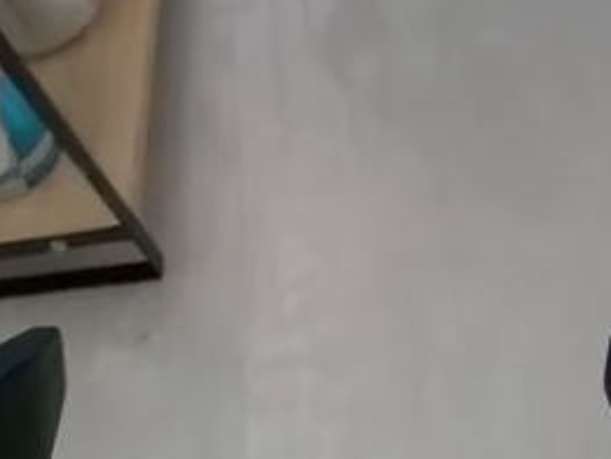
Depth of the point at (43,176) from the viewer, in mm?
Approx. 347 mm.
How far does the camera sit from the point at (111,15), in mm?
Approx. 408 mm.
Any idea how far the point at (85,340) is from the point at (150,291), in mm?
Approx. 39 mm.
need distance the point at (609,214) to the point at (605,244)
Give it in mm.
Approx. 16 mm.
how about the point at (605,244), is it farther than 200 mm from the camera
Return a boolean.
True
